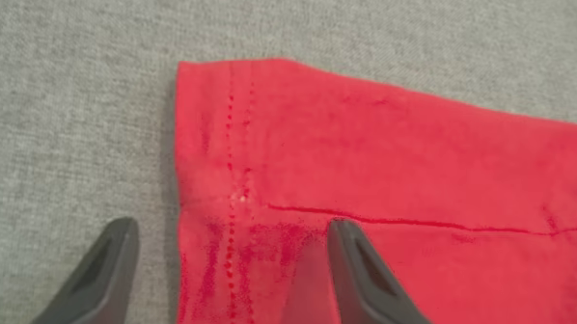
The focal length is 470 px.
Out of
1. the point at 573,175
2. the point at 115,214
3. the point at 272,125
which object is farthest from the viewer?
the point at 573,175

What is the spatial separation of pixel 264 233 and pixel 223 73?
4.4cm

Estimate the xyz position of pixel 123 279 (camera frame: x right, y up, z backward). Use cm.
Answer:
(-3.1, -2.2, -8.4)

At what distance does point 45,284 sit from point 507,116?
0.499ft

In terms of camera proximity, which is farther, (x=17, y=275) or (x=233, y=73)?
(x=233, y=73)

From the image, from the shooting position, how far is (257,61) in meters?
0.13

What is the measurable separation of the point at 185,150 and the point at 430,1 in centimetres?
12.3

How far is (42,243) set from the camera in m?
0.09

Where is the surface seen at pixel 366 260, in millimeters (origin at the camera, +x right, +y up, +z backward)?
(15, -19, -93)

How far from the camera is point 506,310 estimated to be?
136 mm

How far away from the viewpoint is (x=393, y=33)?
0.17 meters

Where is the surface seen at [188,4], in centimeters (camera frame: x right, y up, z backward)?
(-2.8, 4.5, -13.5)

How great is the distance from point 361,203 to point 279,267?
1.25 inches

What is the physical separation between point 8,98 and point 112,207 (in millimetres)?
34

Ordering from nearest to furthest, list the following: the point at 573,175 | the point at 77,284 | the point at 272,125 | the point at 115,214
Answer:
1. the point at 77,284
2. the point at 115,214
3. the point at 272,125
4. the point at 573,175

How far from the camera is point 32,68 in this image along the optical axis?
105 millimetres

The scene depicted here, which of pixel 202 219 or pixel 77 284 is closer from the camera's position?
pixel 77 284

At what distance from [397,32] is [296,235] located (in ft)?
0.30

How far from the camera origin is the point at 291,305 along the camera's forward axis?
10.7 cm

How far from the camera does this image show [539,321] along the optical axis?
140 millimetres

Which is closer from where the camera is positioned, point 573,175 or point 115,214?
point 115,214

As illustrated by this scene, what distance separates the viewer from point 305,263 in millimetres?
113

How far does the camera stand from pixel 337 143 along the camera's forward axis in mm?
132
